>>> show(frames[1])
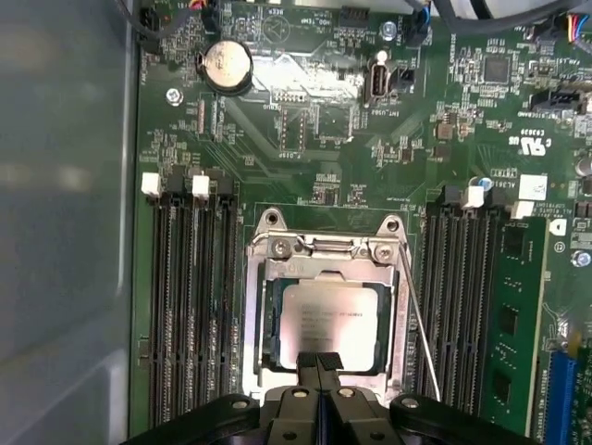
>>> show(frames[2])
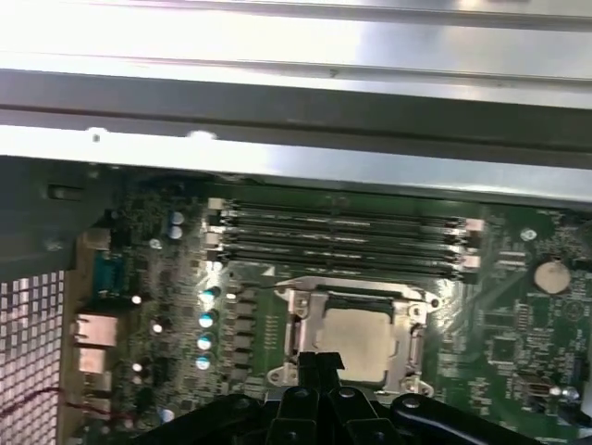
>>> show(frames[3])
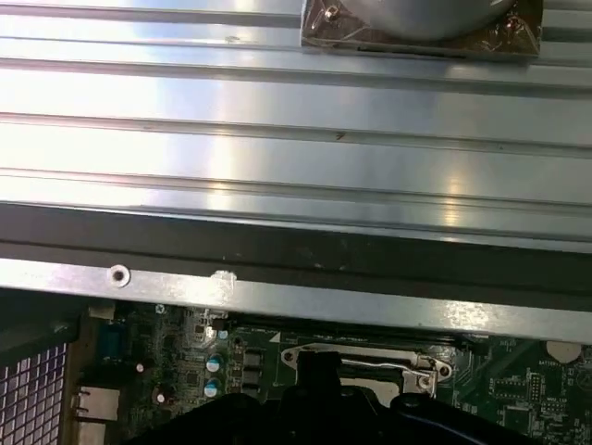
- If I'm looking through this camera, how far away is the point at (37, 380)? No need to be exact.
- 17 centimeters
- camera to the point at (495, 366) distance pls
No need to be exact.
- 22 centimeters
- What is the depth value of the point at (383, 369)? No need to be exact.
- 22 centimeters
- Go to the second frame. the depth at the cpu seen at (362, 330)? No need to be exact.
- 22 centimeters
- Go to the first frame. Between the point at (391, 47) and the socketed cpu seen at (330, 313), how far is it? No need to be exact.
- 13 centimeters
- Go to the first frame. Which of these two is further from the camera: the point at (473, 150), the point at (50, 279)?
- The point at (473, 150)
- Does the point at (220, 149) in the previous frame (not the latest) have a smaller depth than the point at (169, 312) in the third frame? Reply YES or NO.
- YES
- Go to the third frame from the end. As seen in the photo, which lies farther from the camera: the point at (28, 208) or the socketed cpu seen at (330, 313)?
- The socketed cpu seen at (330, 313)
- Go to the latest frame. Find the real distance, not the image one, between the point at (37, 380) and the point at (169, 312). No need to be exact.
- 8 centimeters
